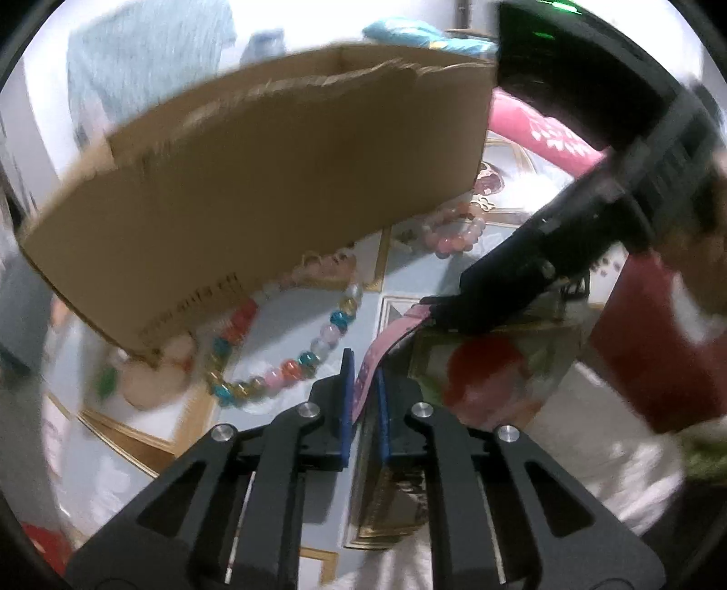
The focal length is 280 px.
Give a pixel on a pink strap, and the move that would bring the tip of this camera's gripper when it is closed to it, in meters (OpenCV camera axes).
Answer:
(379, 354), offset (0.006, -0.007, -0.017)

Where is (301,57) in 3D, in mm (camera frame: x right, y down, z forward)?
(-78, -282, 245)

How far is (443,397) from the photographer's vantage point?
113mm

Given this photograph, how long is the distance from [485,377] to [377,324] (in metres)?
0.060

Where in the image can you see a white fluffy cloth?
(604,440)

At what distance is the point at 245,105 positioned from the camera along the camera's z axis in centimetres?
8.7

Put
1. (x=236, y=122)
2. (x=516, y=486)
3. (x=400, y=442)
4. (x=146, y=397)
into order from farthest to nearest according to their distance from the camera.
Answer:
(x=146, y=397) > (x=236, y=122) > (x=400, y=442) > (x=516, y=486)

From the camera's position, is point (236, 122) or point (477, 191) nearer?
point (236, 122)

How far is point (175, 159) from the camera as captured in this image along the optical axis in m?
0.085

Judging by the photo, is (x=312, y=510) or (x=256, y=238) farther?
(x=256, y=238)

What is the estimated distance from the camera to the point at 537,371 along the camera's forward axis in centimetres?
11.7

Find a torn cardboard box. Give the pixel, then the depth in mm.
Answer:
[272, 204], 129 mm

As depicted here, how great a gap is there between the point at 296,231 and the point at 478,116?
14.7cm

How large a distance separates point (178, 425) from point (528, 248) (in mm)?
164

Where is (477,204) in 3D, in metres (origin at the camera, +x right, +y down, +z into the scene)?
(0.085, -0.064, 0.194)

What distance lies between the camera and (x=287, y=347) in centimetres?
13.1

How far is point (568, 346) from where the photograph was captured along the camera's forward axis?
123 mm

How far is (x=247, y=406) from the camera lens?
114mm

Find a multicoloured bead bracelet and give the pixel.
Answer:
[291,368]

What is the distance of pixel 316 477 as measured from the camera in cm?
9.4

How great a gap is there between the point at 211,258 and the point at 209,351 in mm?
50
